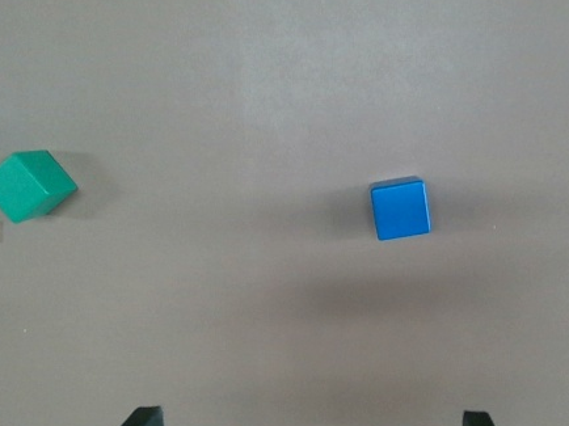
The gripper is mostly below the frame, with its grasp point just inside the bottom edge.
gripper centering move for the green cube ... 28.5 centimeters left and 7.2 centimeters up
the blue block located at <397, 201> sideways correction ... 5.7 centimeters right
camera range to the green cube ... 46.6 centimeters
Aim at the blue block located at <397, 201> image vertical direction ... Up
